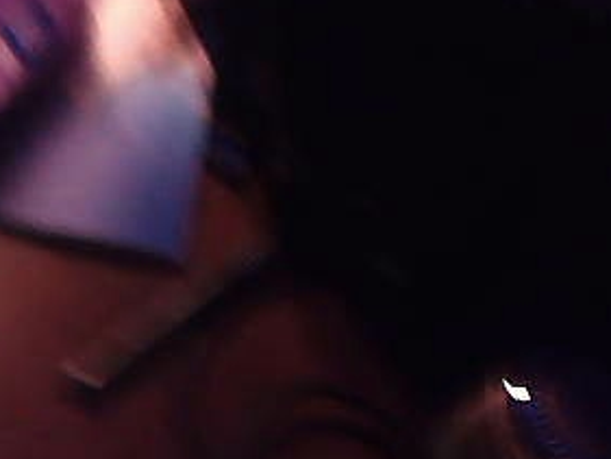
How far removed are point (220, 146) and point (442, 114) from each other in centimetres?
11.8

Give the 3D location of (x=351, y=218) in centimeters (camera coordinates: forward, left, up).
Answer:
(45.4, -2.1, 0.5)

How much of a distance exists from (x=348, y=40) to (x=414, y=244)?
4.74 inches

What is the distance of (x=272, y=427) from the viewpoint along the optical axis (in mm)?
396

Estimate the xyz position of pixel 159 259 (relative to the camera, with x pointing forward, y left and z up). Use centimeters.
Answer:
(41.7, 6.1, -1.3)

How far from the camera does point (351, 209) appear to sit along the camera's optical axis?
0.453 m

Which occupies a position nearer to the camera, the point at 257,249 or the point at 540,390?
the point at 540,390

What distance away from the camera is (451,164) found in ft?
1.579

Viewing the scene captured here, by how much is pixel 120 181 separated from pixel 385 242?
0.123 meters

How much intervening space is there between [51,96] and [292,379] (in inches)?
6.24

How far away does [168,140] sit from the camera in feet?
1.446

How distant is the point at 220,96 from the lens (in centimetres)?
47.0

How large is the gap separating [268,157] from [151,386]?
0.129 metres

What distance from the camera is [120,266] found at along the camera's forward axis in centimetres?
40.8

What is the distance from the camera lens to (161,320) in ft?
1.315

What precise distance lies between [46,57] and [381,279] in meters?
0.177

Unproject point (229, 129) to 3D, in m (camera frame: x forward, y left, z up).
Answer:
(0.465, 0.036, 0.047)

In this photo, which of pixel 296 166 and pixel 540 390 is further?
pixel 296 166

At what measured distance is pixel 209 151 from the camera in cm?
45.4

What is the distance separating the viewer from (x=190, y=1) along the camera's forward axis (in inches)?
19.17

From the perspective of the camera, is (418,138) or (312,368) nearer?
(312,368)
